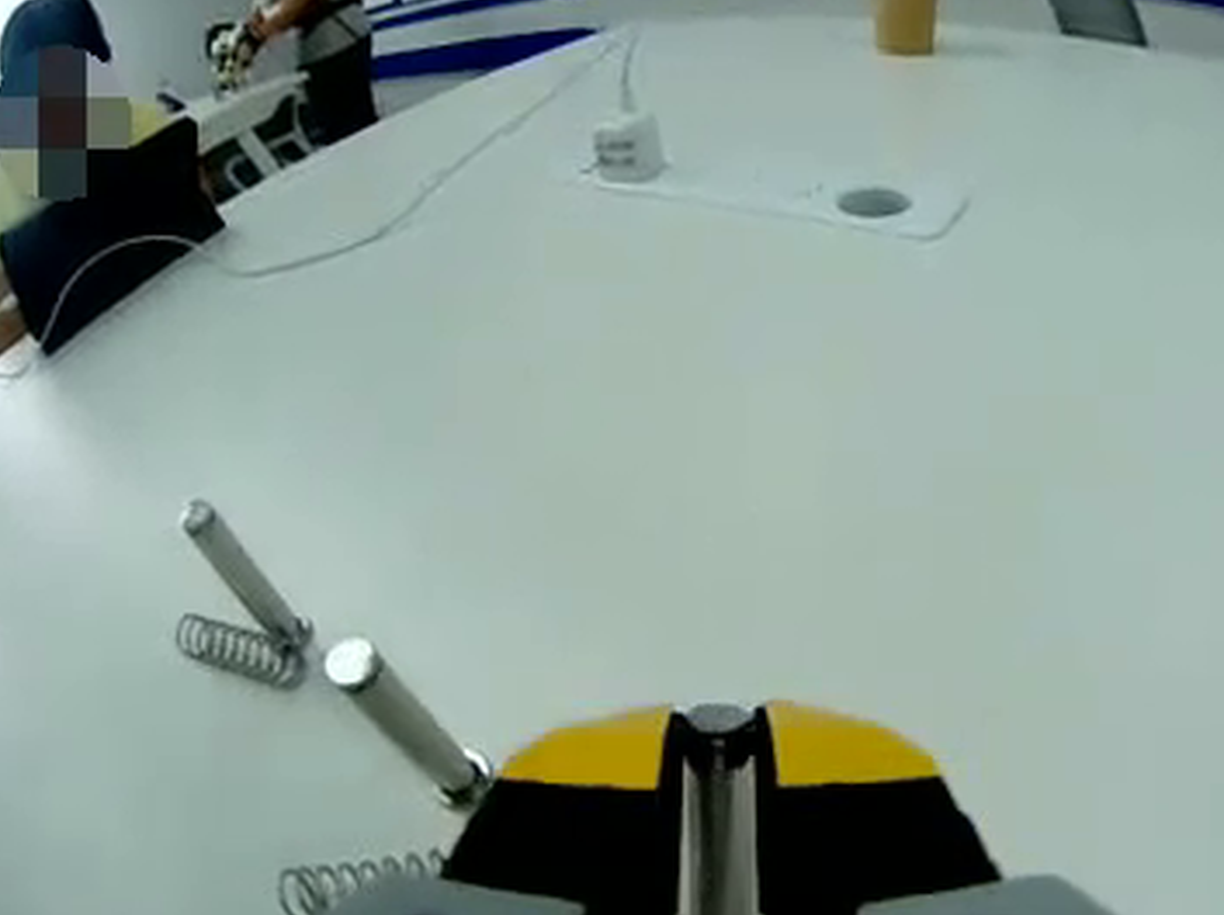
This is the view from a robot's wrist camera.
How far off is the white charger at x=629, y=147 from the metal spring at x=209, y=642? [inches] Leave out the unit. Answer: 14.3
